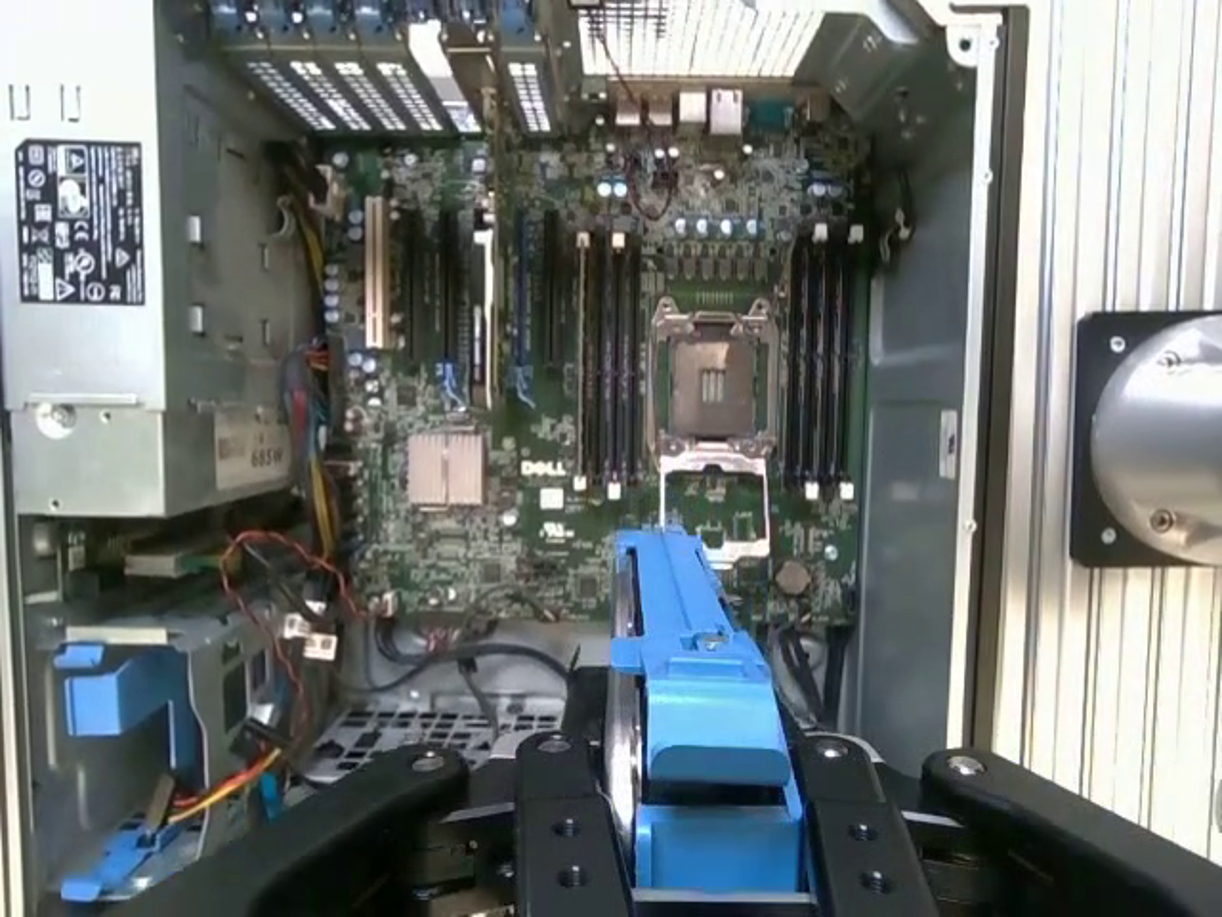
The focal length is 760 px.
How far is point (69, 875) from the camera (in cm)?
33.7
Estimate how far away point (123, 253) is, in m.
0.303
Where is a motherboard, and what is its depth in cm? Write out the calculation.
Position in the image: (600, 335)
Edges: (596, 132), (596, 618)
Span in the image = 618 - 132 = 486 px
Real span ≈ 29.0 cm
Depth = focal length × real span / span in the image = 760 × 29.0 / 486 = 45.3 cm
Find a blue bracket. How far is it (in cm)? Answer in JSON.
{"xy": [107, 702], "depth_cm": 32.7}
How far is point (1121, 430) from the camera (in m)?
0.456
